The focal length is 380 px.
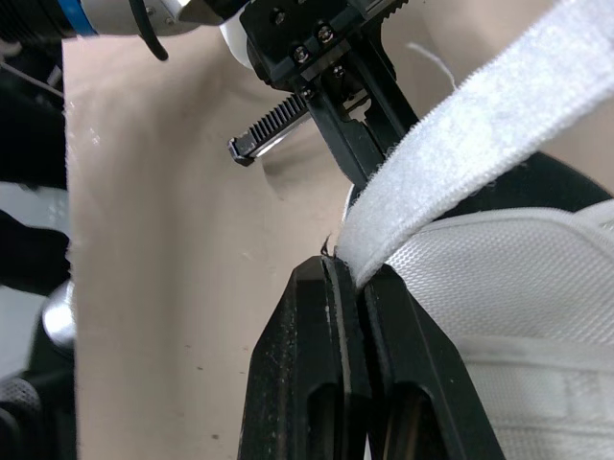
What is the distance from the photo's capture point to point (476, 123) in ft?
0.199

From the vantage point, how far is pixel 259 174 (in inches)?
8.05

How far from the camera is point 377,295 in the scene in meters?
0.069

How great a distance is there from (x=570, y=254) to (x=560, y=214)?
0.014 metres

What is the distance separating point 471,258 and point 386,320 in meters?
0.055

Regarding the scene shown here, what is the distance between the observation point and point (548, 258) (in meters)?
0.100

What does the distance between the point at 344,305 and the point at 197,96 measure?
0.214 metres

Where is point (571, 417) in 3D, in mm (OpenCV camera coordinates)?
(55, 38, 77)

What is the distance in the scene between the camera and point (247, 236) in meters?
0.194

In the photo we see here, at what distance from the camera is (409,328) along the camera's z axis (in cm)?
6.4

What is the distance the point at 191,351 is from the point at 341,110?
13.1 centimetres

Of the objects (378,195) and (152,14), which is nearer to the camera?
(378,195)

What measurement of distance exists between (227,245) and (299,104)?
8.2 centimetres

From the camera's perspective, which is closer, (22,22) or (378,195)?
(378,195)

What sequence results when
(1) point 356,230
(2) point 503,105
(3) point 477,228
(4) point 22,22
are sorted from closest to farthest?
(2) point 503,105 → (1) point 356,230 → (3) point 477,228 → (4) point 22,22

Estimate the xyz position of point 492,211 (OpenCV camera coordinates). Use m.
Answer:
(0.056, -0.006, 0.113)

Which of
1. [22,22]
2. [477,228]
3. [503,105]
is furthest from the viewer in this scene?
[22,22]

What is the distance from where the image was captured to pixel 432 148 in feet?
0.213

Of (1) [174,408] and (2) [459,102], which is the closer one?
(2) [459,102]

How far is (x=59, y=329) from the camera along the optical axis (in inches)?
13.17

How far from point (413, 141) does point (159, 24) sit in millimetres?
173

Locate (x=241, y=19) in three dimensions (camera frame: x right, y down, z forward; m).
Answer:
(-0.021, -0.068, 0.118)

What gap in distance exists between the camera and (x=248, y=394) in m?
0.060
